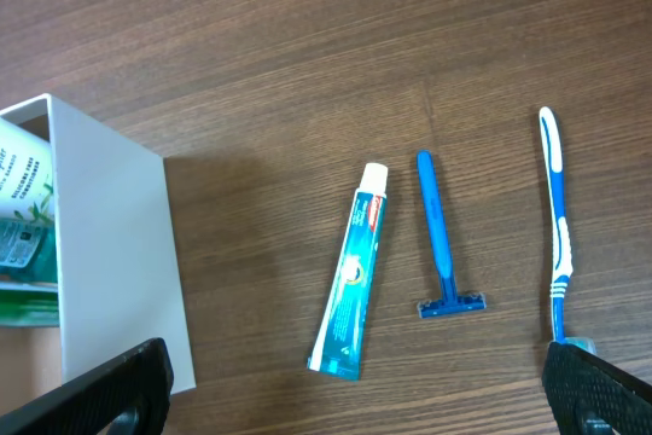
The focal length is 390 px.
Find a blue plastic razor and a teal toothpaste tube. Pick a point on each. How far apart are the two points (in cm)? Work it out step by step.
Blue plastic razor: pixel (455, 303), depth ≈ 24.7 cm
Teal toothpaste tube: pixel (335, 360), depth ≈ 25.7 cm
Offset across the image ≈ 8.7 cm
Depth offset = 25.7 - 24.7 = 1.0 cm
Total distance = √(offset across the image² + depth offset²) = √(8.7² + 1.0²) = 8.8 cm
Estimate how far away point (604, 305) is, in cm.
24.4
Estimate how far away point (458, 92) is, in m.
0.29
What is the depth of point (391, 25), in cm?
31.8
